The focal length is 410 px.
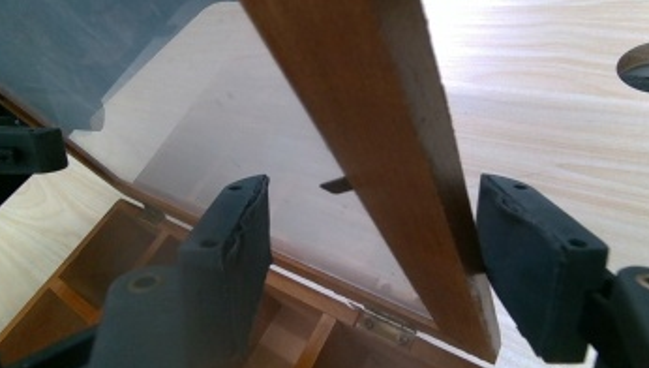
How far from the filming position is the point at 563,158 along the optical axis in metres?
0.235

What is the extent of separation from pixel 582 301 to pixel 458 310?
0.040m

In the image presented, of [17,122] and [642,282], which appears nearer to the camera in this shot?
[642,282]

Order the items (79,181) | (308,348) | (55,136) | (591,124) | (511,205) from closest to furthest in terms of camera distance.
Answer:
(511,205) → (308,348) → (55,136) → (591,124) → (79,181)

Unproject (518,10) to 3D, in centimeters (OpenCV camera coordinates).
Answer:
(16.1, -14.4, 33.0)

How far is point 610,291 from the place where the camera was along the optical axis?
0.220 ft

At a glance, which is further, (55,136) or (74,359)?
(55,136)

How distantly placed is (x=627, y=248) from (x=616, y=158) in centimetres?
5.6

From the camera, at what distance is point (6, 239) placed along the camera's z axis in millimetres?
420

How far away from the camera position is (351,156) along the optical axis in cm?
6.7

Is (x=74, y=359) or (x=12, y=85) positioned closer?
(x=74, y=359)

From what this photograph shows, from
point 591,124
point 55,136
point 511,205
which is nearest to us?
point 511,205

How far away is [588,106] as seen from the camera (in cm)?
24.9

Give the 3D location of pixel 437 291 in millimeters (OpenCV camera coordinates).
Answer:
(28, 26, 99)

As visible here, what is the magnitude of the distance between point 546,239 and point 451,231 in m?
0.018

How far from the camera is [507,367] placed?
0.605ft

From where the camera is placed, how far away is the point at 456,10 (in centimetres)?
36.3

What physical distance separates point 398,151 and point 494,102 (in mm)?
247

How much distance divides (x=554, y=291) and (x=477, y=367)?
3.71 inches

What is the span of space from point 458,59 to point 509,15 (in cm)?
6.1

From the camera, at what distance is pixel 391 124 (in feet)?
0.208

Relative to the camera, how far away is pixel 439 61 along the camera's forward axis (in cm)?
32.9

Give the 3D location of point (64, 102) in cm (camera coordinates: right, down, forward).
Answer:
(-12.6, -4.0, 20.1)
